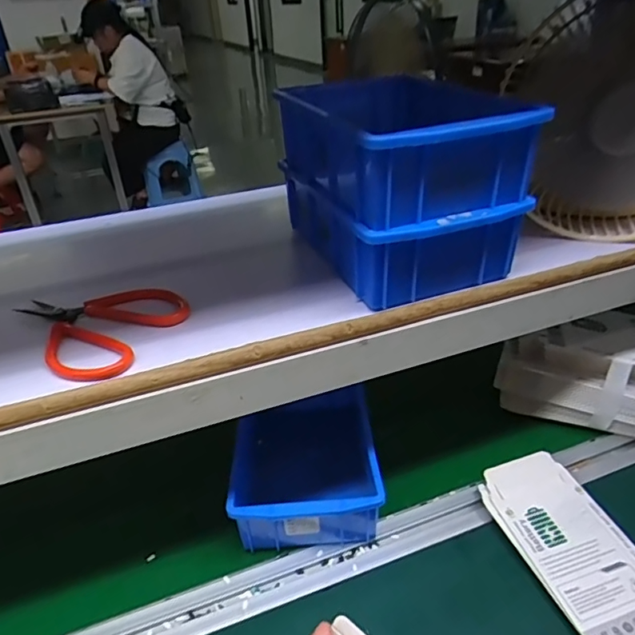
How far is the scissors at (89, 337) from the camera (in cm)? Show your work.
Edges: (14, 311), (178, 294)
Actual span across the line of sight ≈ 11.7 cm
Span in pixels = sqrt((178 - 14)^2 + (311 - 294)^2) = 165 px
Focal length ≈ 520 px
Depth = focal length * actual span / span in pixels = 520 * 11.7 / 165 = 36.9 cm
